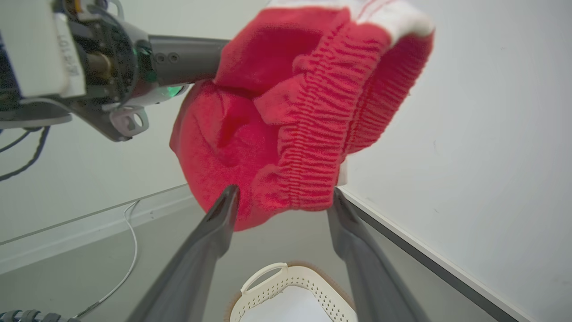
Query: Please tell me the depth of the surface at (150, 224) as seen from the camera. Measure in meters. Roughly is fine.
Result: 0.69 m
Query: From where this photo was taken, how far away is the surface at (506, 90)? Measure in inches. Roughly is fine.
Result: 14 in
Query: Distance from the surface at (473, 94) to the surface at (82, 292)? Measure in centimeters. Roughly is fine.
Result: 93 cm
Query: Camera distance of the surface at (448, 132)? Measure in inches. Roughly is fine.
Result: 18 in
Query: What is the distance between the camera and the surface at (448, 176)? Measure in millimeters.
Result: 469 mm
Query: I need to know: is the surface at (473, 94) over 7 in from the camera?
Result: yes
